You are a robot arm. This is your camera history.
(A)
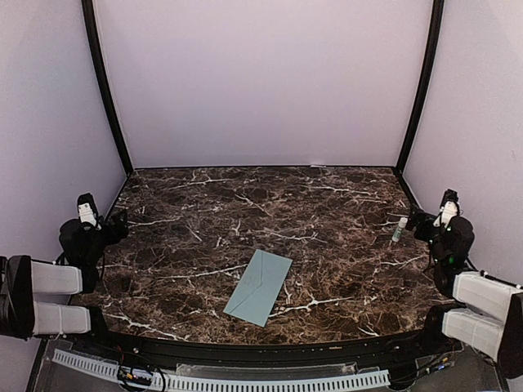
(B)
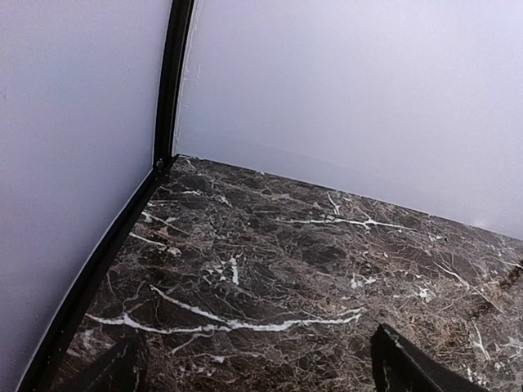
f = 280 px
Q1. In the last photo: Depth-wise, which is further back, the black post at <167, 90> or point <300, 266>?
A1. The black post at <167, 90>.

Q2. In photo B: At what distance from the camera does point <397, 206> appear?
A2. 20.8 in.

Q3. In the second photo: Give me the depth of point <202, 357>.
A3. 8.2 in.

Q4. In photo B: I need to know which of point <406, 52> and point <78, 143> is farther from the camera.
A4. Point <406, 52>.

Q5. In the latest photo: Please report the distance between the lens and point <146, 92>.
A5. 15.1 in.

